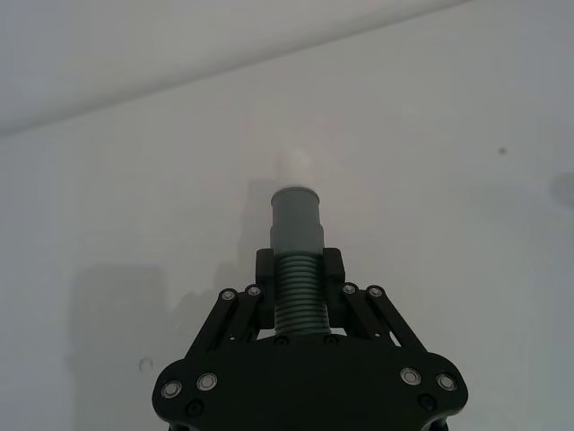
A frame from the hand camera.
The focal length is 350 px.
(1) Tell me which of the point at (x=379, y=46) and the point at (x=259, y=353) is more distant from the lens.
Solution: The point at (x=379, y=46)
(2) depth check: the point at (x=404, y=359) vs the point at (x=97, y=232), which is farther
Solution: The point at (x=97, y=232)
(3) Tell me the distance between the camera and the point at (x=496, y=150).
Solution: Approx. 27.3 cm
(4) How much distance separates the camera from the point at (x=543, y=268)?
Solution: Approx. 22.2 cm
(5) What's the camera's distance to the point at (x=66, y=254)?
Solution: Approx. 25.2 cm
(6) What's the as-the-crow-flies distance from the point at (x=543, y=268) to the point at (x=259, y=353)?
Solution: Approx. 20.6 cm
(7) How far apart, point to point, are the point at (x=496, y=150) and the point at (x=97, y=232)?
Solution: Approx. 31.1 cm
